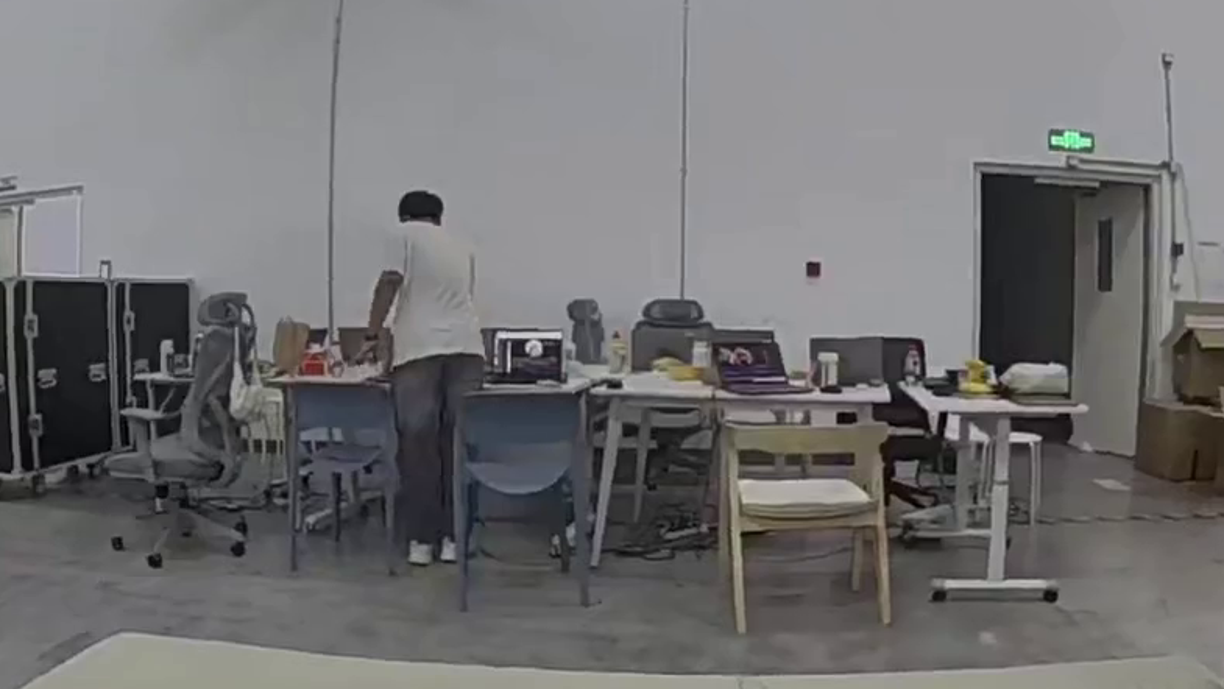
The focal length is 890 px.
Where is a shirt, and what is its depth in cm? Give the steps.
Location: (434, 314)
Edges: (427, 223), (438, 354)
Size in pixels = √((438 - 427)² + (354 - 223)²) = 131 px
Actual size ≈ 55.5 cm
Distance = focal length · actual size / size in pixels = 890 · 55.5 / 131 = 377.1 cm
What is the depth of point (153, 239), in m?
5.947
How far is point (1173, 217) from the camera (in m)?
5.977
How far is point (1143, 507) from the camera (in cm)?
481.6
